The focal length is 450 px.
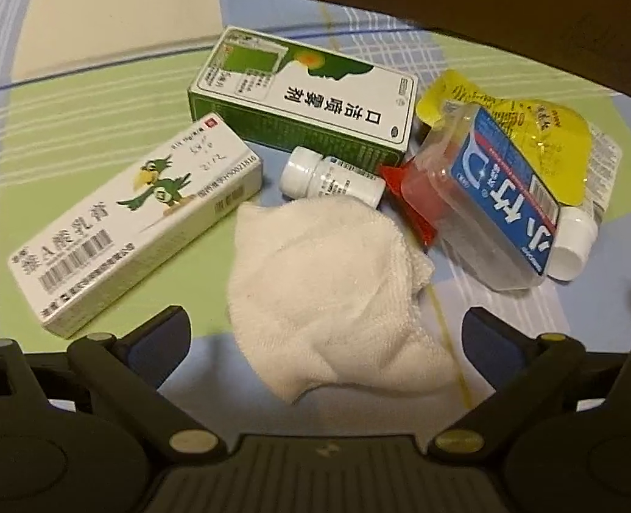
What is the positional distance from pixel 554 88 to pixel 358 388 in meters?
0.258

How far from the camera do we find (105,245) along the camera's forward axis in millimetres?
182

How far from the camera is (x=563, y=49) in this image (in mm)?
278

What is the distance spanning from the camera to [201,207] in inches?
7.78

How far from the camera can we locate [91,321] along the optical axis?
0.194 m

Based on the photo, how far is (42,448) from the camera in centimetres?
5.5

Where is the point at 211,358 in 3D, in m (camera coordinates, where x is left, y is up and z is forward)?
(0.047, -0.047, 0.200)

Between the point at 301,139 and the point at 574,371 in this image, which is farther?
the point at 301,139

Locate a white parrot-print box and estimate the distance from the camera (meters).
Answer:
[132,236], 0.186 meters

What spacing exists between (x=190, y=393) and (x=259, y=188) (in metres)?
0.106

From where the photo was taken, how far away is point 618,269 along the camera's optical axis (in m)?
0.244

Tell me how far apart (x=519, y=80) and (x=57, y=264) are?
1.021 feet

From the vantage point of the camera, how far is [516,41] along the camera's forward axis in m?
0.283

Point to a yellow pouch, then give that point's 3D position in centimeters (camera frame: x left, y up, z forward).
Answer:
(540, 132), at (-13.0, 6.8, 23.1)

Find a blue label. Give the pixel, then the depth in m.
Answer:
(504, 205), 0.191 m

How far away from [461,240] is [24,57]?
0.292 metres

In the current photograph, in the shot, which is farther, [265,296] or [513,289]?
[513,289]

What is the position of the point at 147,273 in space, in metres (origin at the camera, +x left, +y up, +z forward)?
(0.078, -0.009, 0.203)

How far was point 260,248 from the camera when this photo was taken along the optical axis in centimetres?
15.9

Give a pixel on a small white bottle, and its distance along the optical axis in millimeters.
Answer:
[327,181], 209 millimeters

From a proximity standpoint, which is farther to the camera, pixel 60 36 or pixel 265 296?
pixel 60 36

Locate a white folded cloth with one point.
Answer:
[327, 303]

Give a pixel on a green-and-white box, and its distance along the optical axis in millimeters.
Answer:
[303,102], 217 millimeters
